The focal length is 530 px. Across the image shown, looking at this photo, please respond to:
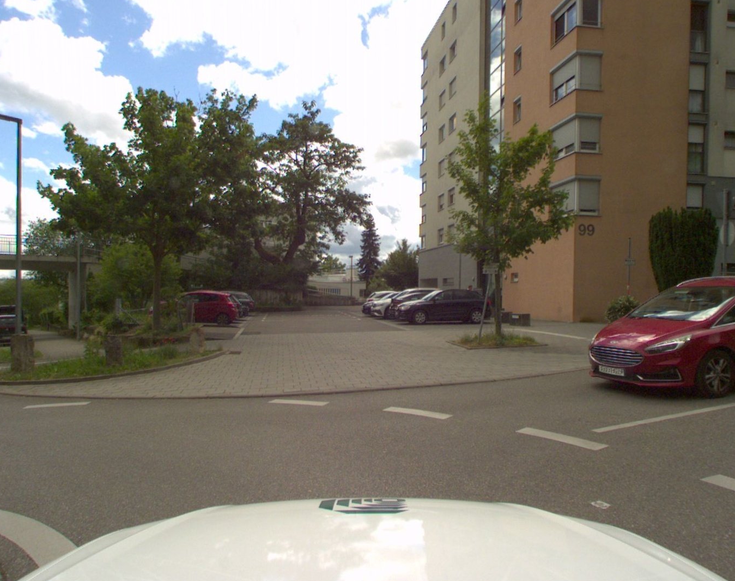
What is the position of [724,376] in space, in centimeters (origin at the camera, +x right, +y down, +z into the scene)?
(491, 118, 741)

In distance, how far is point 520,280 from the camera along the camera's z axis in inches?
1123

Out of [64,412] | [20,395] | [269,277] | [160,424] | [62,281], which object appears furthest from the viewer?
[62,281]

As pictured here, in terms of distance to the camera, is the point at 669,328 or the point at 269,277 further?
the point at 269,277

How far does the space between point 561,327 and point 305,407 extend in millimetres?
14897

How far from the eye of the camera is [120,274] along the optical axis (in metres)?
27.0

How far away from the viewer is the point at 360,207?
44535 mm

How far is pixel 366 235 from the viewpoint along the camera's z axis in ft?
234

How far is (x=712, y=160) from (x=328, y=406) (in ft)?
80.7

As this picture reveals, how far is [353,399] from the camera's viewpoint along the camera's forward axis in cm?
807

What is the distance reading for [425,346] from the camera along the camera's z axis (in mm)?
14462

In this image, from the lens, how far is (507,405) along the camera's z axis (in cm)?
723

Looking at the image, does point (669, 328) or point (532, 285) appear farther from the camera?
point (532, 285)

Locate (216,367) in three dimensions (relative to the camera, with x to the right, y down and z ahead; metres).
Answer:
(-3.46, 1.74, 11.94)

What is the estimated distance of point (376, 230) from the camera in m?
71.6

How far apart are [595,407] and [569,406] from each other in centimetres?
31

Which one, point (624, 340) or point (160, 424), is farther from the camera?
point (624, 340)

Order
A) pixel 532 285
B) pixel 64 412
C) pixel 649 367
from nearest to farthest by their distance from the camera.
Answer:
pixel 649 367
pixel 64 412
pixel 532 285

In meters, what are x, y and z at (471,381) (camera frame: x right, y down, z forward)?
(1.77, 1.55, 9.13)

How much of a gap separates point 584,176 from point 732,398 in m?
18.1

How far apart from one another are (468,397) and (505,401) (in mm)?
680

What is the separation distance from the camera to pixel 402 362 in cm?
1160

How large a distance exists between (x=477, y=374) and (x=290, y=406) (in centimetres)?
371
